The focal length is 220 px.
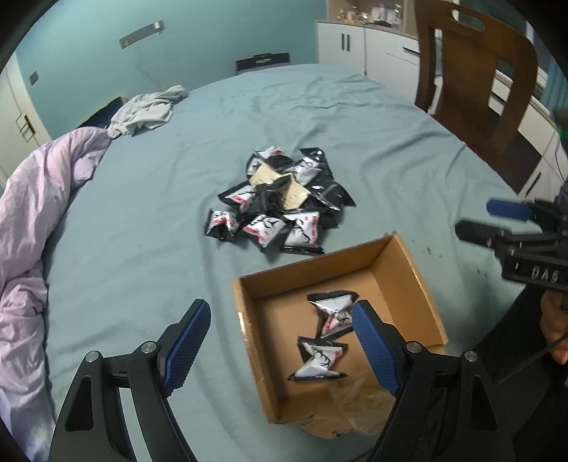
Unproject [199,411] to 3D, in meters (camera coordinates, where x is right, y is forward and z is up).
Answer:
(-0.094, 0.181, -0.192)

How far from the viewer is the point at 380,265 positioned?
241 millimetres

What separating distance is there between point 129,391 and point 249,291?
227mm

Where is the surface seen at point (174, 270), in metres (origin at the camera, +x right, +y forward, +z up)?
(-0.149, 0.276, -0.039)

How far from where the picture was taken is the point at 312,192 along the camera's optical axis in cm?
29.6

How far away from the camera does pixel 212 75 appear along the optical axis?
4.075 feet

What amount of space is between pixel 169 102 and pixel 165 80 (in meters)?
0.98

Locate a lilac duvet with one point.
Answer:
[32, 220]

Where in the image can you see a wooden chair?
(476, 71)

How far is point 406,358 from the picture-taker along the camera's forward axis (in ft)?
0.22

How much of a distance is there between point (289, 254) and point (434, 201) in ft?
0.90

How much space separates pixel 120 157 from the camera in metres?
0.48

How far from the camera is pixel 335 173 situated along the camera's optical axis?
353 mm

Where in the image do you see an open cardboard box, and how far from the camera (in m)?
[419, 284], 0.180 m

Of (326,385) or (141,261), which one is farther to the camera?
(141,261)

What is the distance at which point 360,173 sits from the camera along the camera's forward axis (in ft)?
1.15

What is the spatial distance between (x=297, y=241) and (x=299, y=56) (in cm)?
191.3

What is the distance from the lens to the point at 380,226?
29.5 centimetres

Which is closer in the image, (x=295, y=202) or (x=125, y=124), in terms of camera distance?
(x=295, y=202)

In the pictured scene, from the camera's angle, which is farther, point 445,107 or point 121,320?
point 445,107
